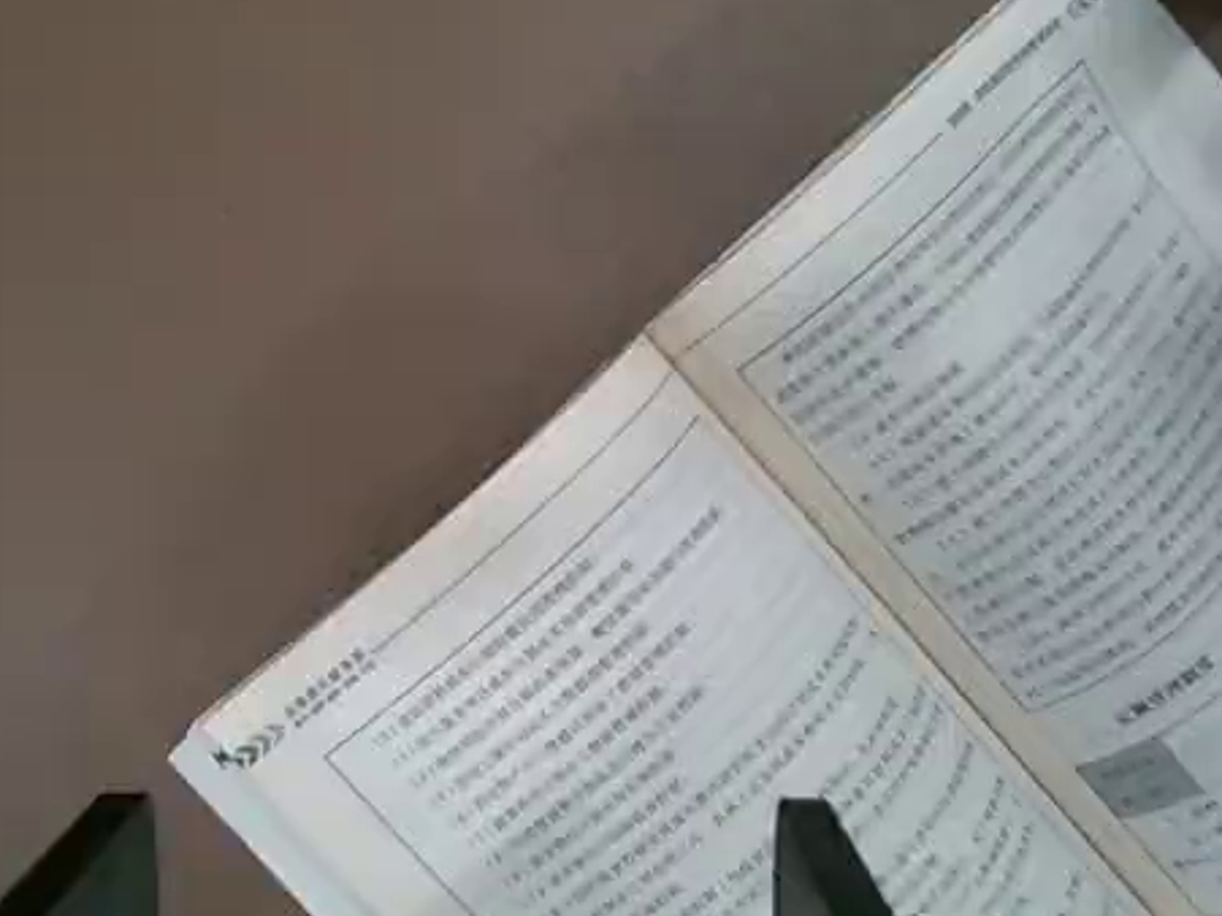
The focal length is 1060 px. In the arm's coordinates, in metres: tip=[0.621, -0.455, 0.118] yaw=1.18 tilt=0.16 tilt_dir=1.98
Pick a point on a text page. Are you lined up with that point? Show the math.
Text page: at (513, 771)
Going straight down, the gripper lands at: (456, 692)
Offset right in the image ≈ 0.013 m
Offset up in the image ≈ -0.018 m
Image right, in the arm's axes = (cos(yaw), sin(yaw)) = (cos(1.18), sin(1.18)) = (0.381, 0.925)
Image up, in the arm's axes = (-sin(yaw), cos(yaw)) = (-0.925, 0.381)
Move = offset right × image right + offset up × image up = 0.013 × (0.381, 0.925) + (-0.018) × (-0.925, 0.381) = (0.022, 0.005) m
Goal = tip + move = (0.621, -0.455) + (0.022, 0.005) = (0.643, -0.450) m
Distance to move = √(0.022² + 0.005²) = 0.023 m
Lined up (within 0.02 m)? 0.023 ≥ 0.02, so no
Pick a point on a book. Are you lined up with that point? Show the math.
Book: at (965, 524)
Going straight down, the gripper lands at: (456, 692)
Offset right in the image ≈ 0.124 m
Offset up in the image ≈ 0.037 m
Image right, in the arm's axes = (cos(yaw), sin(yaw)) = (cos(1.18), sin(1.18)) = (0.381, 0.925)
Image up, in the arm's axes = (-sin(yaw), cos(yaw)) = (-0.925, 0.381)
Move = offset right × image right + offset up × image up = 0.124 × (0.381, 0.925) + 0.037 × (-0.925, 0.381) = (0.013, 0.129) m
Goal = tip + move = (0.621, -0.455) + (0.013, 0.129) = (0.634, -0.326) m
Distance to move = √(0.013² + 0.129²) = 0.130 m
Lined up (within 0.02 m)? 0.130 ≥ 0.02, so no
